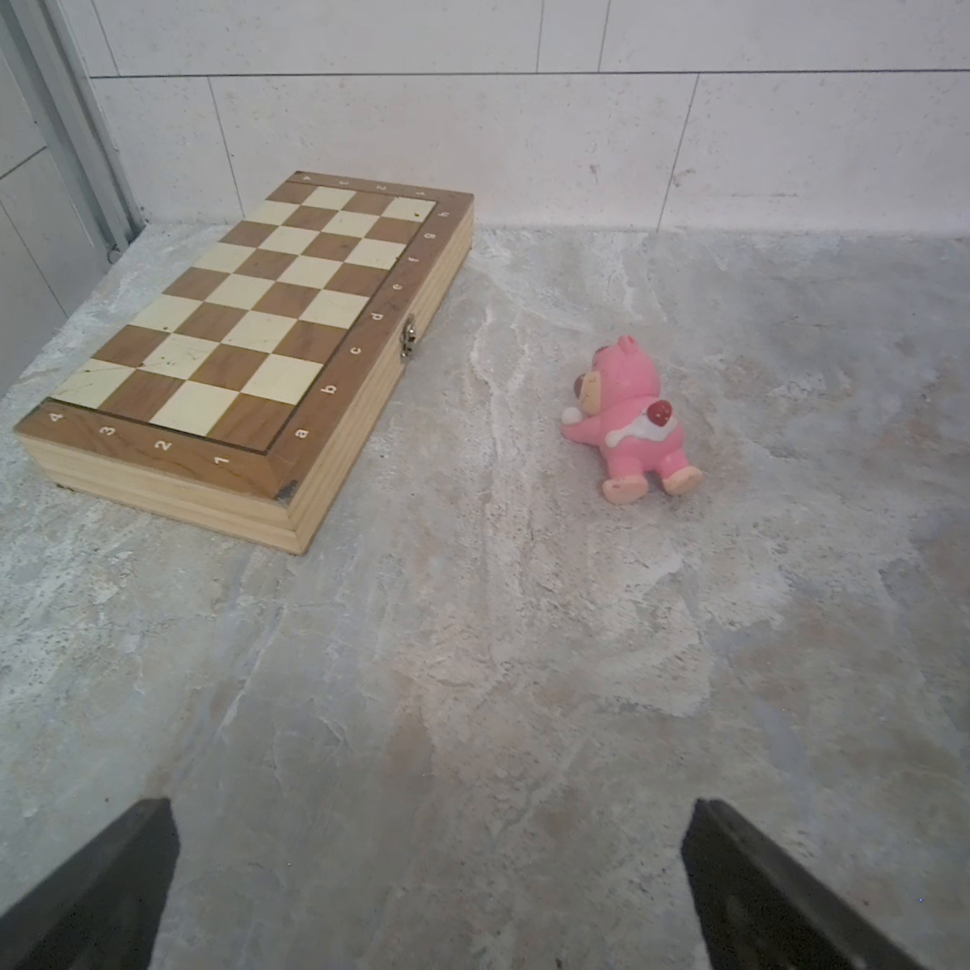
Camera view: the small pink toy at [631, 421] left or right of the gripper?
Right.

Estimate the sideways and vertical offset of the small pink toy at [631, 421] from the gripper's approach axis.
Right 81mm, up 24mm.

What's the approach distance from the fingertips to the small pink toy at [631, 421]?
About 140mm.

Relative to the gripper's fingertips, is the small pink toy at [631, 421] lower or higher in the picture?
Higher.

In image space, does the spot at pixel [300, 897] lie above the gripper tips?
No.

